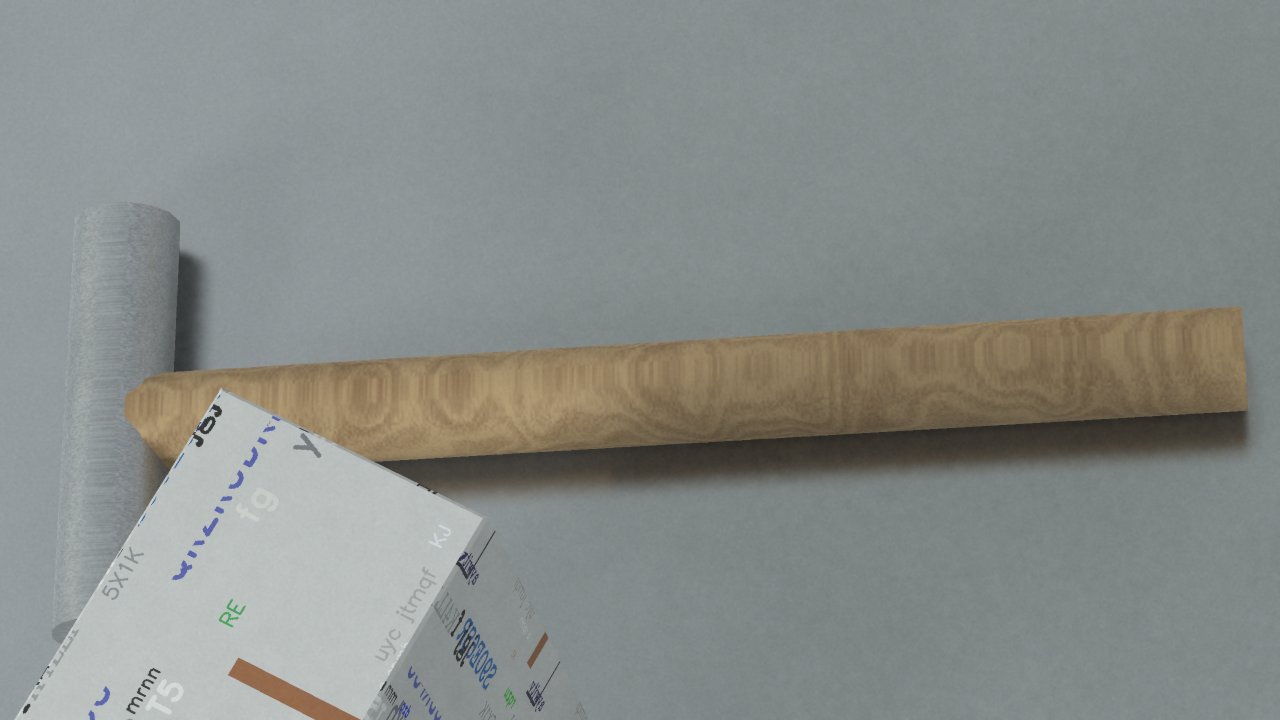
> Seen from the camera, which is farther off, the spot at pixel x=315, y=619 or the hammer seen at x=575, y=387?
The hammer seen at x=575, y=387.
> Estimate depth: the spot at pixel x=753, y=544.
Approximately 1057 millimetres.
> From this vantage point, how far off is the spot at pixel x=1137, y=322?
Approximately 1039 millimetres.
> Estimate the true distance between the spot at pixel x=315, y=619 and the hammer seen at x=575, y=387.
Approximately 169 millimetres.
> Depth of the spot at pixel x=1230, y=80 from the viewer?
Approximately 1087 millimetres.
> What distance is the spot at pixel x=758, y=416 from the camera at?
Approximately 1048 millimetres.
